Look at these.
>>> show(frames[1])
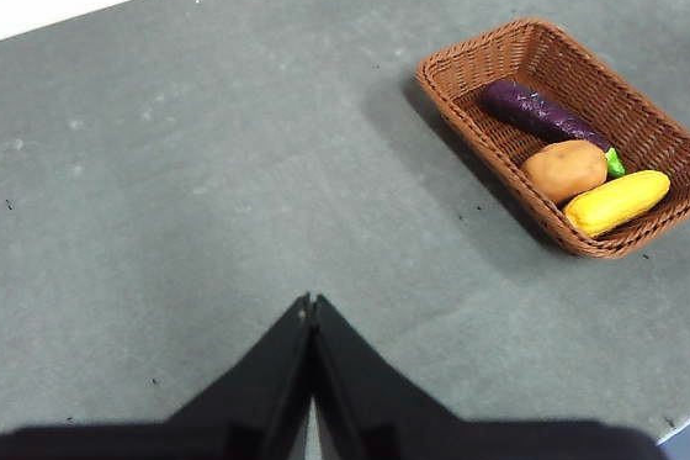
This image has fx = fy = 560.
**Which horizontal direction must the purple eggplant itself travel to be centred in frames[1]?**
Left

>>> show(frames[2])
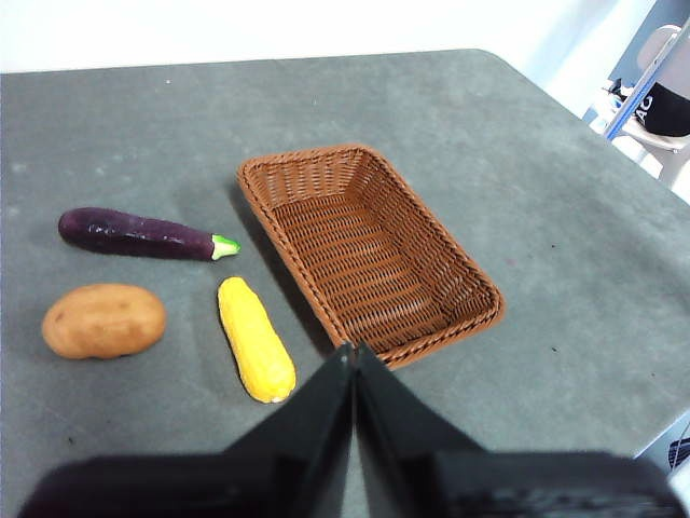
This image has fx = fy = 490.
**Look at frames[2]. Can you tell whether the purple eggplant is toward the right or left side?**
Left

